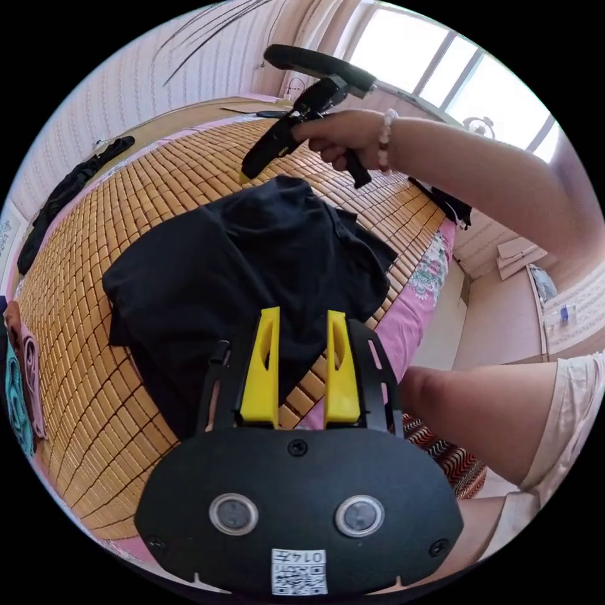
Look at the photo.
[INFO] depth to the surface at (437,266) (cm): 45.2
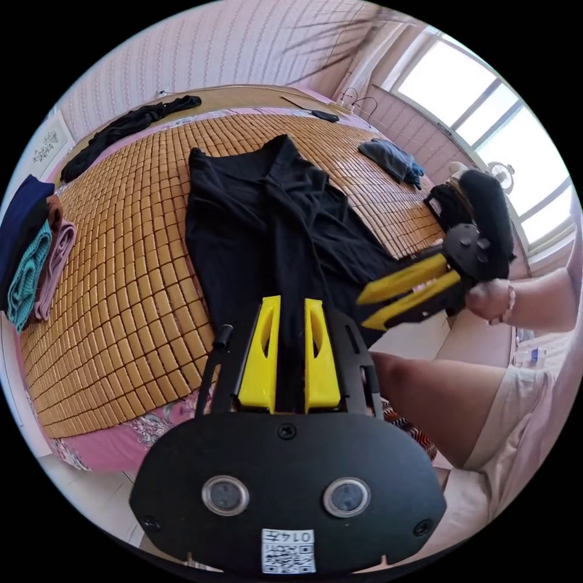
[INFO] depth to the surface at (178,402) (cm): 24.1
